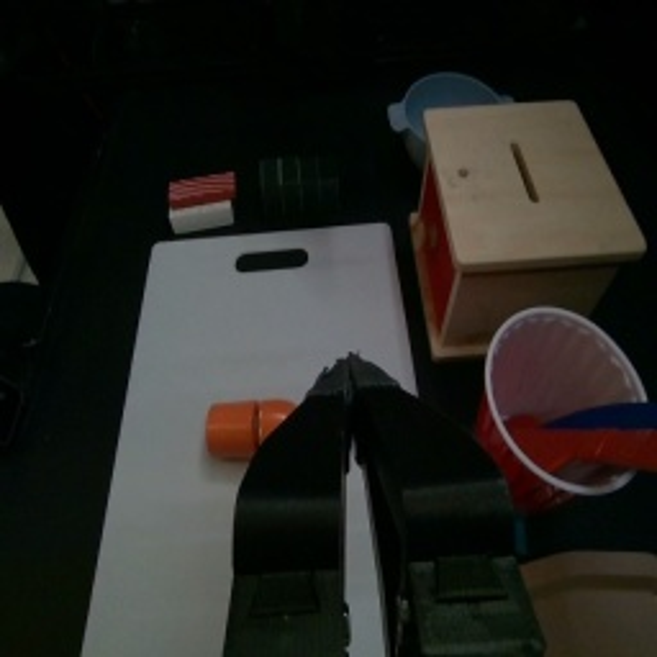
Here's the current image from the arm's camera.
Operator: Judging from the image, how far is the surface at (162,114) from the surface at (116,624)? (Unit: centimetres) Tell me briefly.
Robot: It's about 49.9 cm.
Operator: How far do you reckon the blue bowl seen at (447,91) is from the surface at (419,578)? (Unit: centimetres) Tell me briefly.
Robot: They're about 53.9 cm apart.
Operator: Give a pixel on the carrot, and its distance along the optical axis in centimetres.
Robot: (247,427), 32.3 cm
